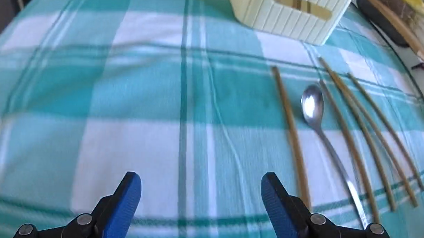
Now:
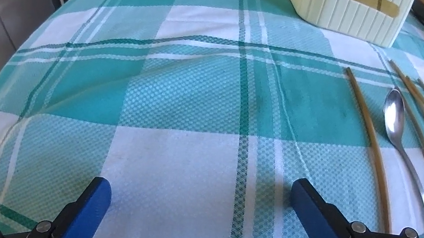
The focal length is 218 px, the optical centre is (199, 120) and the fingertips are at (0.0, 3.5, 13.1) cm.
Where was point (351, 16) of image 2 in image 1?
[284, 20]
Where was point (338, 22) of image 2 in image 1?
[272, 25]
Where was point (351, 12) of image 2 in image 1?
[284, 17]
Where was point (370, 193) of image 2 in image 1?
[288, 166]
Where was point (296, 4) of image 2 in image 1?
[235, 9]
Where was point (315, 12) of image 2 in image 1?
[251, 17]
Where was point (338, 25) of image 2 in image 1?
[271, 28]
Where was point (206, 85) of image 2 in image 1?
[155, 85]
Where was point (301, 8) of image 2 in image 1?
[239, 13]
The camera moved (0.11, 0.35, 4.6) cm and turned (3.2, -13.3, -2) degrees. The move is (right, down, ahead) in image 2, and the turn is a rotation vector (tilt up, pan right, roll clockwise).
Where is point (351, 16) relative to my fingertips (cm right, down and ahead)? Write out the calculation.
In image 1: (284, 20)
Lens distortion: too large to triangulate
Depth ≈ 18.8 cm
Right of the camera ≈ 17.8 cm
Down from the camera ≈ -12.2 cm
Offset = (right, down, depth) - fingertips = (17.8, -12.2, 18.8) - (0.0, 3.5, 13.1) = (17.8, -15.7, 5.7) cm
Between the fingers? no
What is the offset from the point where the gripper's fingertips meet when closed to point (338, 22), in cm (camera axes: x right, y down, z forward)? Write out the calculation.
In image 1: (272, 25)
Lens distortion: too large to triangulate
Depth ≈ 20.0 cm
Right of the camera ≈ 16.5 cm
Down from the camera ≈ -11.6 cm
Offset = (right, down, depth) - fingertips = (16.5, -11.6, 20.0) - (0.0, 3.5, 13.1) = (16.5, -15.1, 6.9) cm
Between the fingers? no
